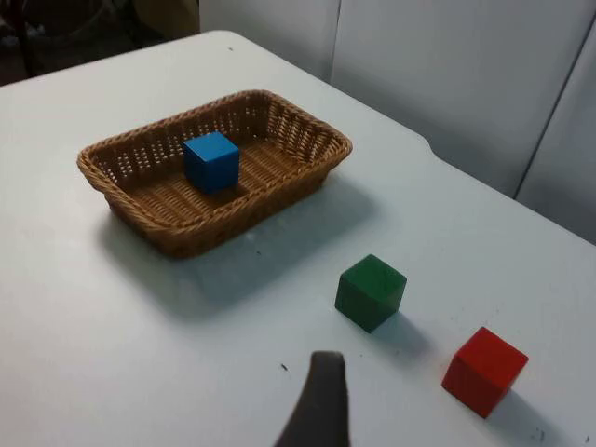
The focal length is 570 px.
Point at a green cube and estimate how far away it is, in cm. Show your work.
Pixel: (371, 288)
Opposite edges: (350, 318), (389, 265)
Apparent size = √((389 − 350)² + (318 − 265)²) = 66 px
Real size ≈ 6.7 cm
Depth = focal length × real size ÷ apparent size = 570 × 6.7 ÷ 66 = 57.9 cm
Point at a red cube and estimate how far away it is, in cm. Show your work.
Pixel: (485, 367)
Opposite edges: (462, 401), (503, 341)
Apparent size = √((503 − 462)² + (401 − 341)²) = 73 px
Real size ≈ 6.6 cm
Depth = focal length × real size ÷ apparent size = 570 × 6.6 ÷ 73 = 51.5 cm
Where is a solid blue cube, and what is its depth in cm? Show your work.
Pixel: (211, 157)
Opposite edges: (204, 135), (220, 189)
Apparent size = √((220 − 204)² + (189 − 135)²) = 56 px
Real size ≈ 6.9 cm
Depth = focal length × real size ÷ apparent size = 570 × 6.9 ÷ 56 = 70.2 cm
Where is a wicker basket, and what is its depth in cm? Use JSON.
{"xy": [291, 149], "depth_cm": 79.0}
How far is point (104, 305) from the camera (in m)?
0.573
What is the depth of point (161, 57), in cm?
98.5
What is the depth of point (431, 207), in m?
0.745
